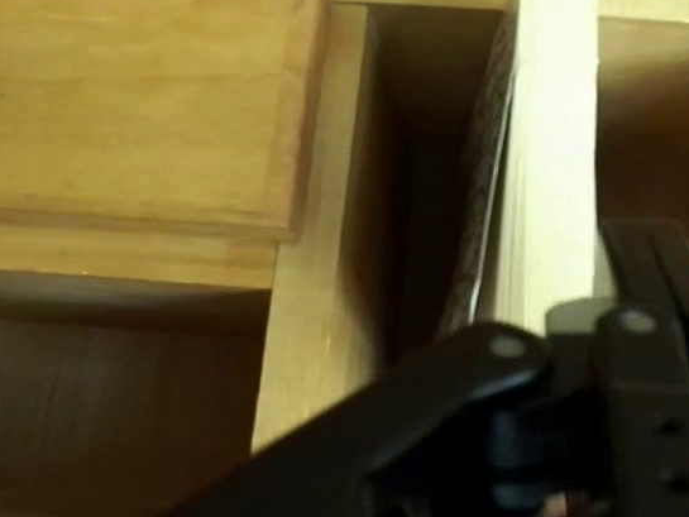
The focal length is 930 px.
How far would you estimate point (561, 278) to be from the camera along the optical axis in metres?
0.16

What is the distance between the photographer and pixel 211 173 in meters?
0.25

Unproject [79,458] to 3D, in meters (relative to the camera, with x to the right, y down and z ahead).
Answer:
(-0.106, 0.081, 0.404)

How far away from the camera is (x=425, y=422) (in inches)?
4.16

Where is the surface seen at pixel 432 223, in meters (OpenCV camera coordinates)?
(0.038, -0.015, 0.395)

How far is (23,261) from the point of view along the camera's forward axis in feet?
0.89

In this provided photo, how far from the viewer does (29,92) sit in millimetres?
261

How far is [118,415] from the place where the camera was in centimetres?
40.6

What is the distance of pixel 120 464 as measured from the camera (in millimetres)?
402

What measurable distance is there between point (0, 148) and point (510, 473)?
18.5 centimetres

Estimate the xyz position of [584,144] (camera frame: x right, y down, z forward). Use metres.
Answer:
(0.047, -0.022, 0.175)

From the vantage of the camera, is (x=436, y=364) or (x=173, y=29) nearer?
(x=436, y=364)

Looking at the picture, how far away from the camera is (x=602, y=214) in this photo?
37.9 centimetres

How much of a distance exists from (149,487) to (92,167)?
18.5 centimetres

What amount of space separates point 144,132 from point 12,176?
0.118ft

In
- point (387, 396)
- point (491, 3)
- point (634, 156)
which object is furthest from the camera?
point (634, 156)

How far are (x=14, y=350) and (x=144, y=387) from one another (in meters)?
0.06

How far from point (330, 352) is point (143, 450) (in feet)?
0.57

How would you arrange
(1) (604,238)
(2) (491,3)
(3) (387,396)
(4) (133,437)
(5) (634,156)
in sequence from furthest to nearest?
(4) (133,437) > (5) (634,156) > (2) (491,3) > (1) (604,238) > (3) (387,396)

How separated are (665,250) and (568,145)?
0.04 metres

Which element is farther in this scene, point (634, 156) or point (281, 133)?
point (634, 156)

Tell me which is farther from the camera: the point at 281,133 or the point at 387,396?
the point at 281,133

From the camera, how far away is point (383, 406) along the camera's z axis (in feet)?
0.36
